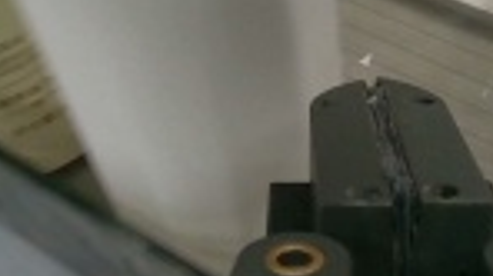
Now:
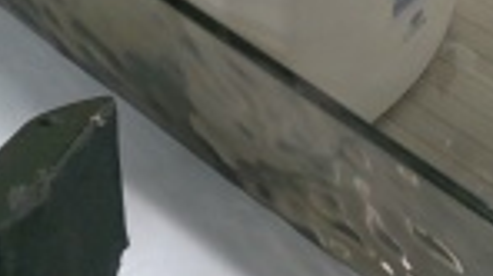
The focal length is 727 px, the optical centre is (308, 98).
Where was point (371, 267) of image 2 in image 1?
out of view
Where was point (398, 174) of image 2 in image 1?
out of view
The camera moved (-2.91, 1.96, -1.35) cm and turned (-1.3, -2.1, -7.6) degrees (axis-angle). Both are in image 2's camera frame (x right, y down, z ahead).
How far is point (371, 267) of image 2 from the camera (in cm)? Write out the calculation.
Same point in image 1: out of view, so can't triangulate
Depth by eye ≈ 19.2 cm
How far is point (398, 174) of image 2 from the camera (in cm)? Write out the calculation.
Same point in image 1: out of view, so can't triangulate
Depth by eye ≈ 14.3 cm
